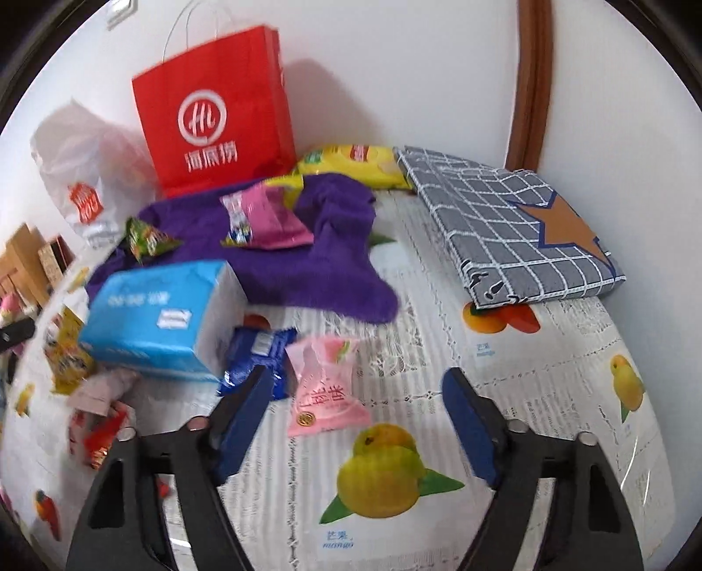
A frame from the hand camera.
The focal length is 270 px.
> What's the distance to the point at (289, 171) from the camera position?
around 37.3 centimetres
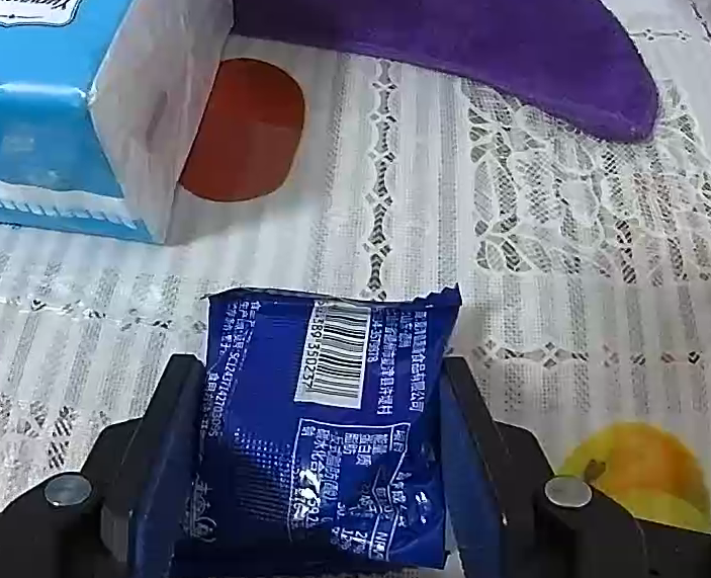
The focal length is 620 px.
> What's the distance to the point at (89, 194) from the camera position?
around 12.3 centimetres
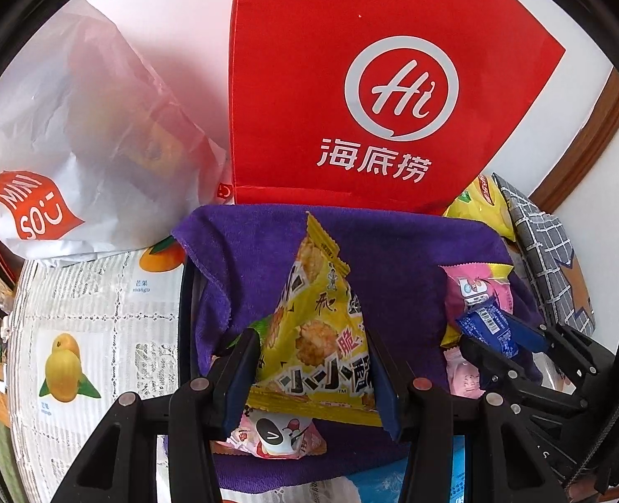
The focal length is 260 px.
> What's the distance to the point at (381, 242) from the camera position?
around 25.0 centimetres
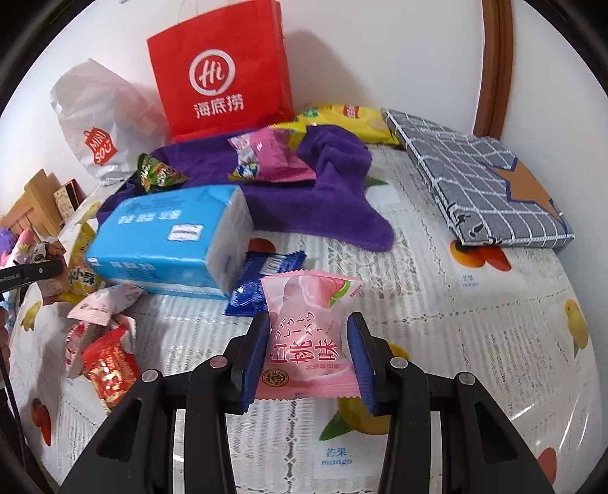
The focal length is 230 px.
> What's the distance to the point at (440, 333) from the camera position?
around 14.8 centimetres
